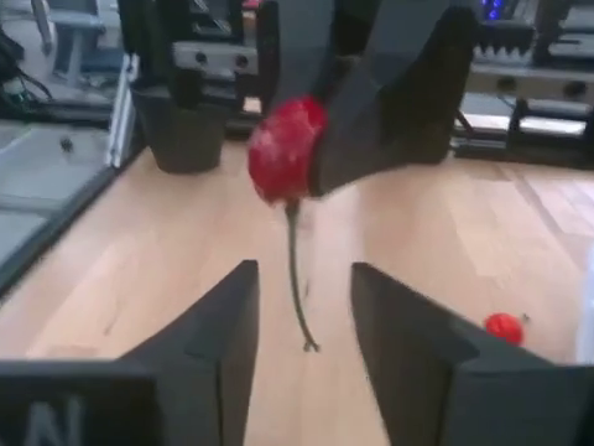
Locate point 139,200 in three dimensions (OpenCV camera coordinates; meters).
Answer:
(-0.173, -0.025, 0.428)

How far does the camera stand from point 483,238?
408mm

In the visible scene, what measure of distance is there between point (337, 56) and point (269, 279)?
8.91 inches

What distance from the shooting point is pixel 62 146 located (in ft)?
8.05

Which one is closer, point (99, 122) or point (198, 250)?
point (198, 250)

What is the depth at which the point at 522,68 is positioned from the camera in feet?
0.47

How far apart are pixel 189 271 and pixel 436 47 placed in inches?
10.61

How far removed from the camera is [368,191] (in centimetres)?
47.3

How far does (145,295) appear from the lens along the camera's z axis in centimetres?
31.2

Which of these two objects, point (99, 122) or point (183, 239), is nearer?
point (183, 239)

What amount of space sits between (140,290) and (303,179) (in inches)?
10.28

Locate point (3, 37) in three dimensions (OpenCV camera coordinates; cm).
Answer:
(-43.3, -27.3, 55.3)

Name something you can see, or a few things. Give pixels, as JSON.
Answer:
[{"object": "thin dark stem", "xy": [297, 292]}]

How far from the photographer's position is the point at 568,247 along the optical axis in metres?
0.41

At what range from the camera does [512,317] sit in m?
0.29

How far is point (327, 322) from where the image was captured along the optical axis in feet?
1.00

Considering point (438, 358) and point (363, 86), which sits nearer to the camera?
point (438, 358)

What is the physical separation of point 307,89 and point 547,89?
84mm
